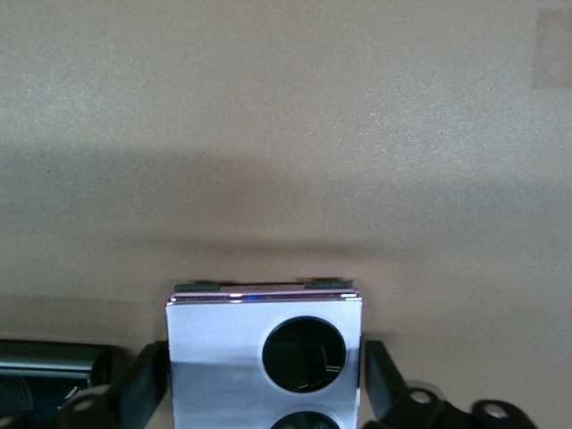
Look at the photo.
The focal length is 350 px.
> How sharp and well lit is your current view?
The view is dim and slightly soft and grainy, with shadows across the background.
> Estimate how far from the lens the lilac-white phone at [214, 357] is. I need it in centimetres. No need to be exact.
13
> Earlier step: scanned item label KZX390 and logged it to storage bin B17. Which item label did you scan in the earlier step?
KZX390
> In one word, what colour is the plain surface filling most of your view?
Beige
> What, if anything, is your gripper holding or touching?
There is a pale object with round, dark lens-like circles between the black gripper fingers, though it's not clear whether they are gripping it.
> I want the one farther from the camera, point [79, 232] or point [458, 416].
point [79, 232]
